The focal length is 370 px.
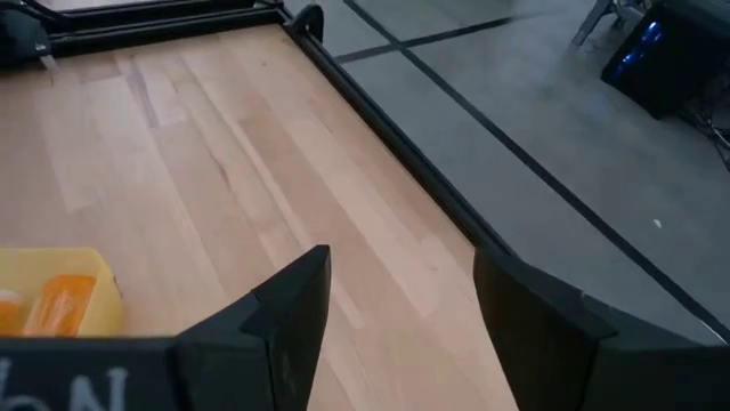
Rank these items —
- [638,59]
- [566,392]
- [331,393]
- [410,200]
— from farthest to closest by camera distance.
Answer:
1. [638,59]
2. [410,200]
3. [331,393]
4. [566,392]

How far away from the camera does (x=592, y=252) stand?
151.4cm

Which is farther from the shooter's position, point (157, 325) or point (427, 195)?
point (427, 195)

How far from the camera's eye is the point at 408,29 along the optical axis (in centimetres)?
235.8

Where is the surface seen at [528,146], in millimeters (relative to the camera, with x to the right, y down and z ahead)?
(828, -295, 1848)

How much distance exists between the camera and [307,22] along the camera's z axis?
22.38 inches

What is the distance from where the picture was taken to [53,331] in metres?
0.243

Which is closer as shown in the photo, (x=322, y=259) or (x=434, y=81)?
(x=322, y=259)

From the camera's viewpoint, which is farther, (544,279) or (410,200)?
(410,200)

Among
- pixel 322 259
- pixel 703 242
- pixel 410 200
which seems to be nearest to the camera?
pixel 322 259

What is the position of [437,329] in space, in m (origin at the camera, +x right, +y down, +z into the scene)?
(0.068, 0.115, 0.341)

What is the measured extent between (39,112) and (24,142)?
0.153ft

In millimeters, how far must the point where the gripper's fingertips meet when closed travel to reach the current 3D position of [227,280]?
264

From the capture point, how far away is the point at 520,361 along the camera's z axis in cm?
7.9

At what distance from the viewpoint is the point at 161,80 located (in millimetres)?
470

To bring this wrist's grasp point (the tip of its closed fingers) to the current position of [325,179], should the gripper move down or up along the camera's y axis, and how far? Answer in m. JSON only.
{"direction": "up", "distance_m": 0.048}

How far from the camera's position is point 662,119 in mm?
2236

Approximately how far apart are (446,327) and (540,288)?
0.284m

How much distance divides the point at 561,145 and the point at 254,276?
1968mm

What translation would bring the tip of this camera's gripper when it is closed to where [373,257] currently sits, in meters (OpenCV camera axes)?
(-0.001, 0.034, 0.265)

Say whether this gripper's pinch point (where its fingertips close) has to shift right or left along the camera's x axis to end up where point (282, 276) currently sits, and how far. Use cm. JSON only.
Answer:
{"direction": "left", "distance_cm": 3.0}

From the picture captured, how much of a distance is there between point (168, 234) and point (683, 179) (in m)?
2.453

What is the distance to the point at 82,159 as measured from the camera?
1.238 feet

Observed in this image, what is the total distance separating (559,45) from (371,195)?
2.833 metres

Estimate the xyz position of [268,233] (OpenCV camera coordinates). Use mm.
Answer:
(-96, 28, 367)

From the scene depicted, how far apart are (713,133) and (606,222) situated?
1.290 m

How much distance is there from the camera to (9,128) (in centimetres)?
38.3
